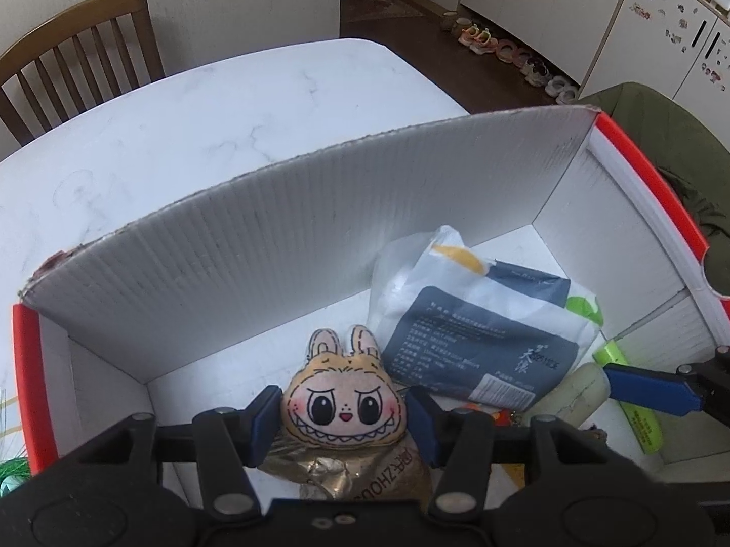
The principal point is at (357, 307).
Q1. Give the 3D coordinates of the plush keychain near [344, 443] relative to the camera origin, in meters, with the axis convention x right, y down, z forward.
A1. (-0.001, 0.052, 0.138)

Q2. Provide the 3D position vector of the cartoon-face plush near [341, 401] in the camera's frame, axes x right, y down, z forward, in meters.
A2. (-0.002, 0.036, 0.141)

